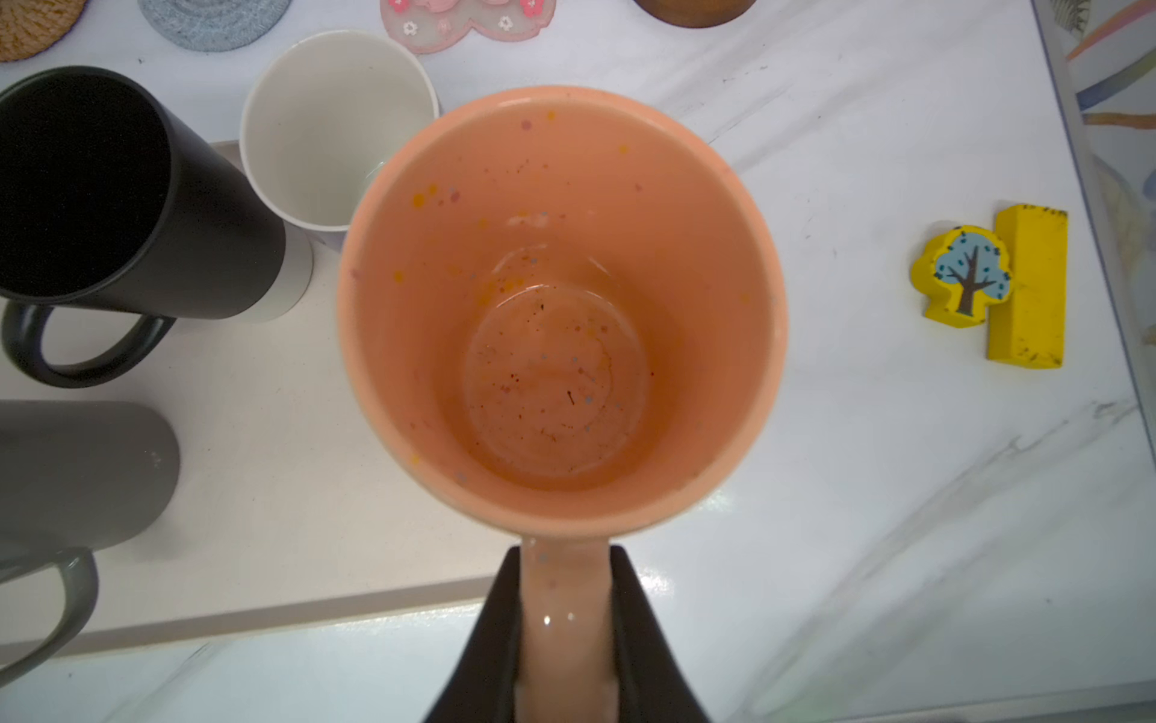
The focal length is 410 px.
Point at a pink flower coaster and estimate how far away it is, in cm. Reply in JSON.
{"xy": [427, 26], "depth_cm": 27.7}
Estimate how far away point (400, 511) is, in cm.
23.5
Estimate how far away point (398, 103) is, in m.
0.209
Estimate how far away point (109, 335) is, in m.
0.248
